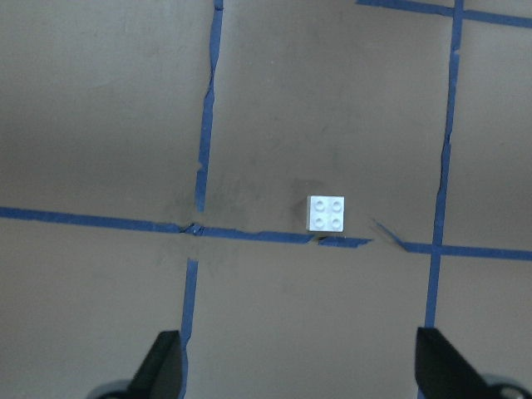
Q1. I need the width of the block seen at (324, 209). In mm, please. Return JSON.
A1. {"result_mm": 34}

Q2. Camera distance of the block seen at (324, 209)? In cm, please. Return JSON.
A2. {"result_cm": 35.9}

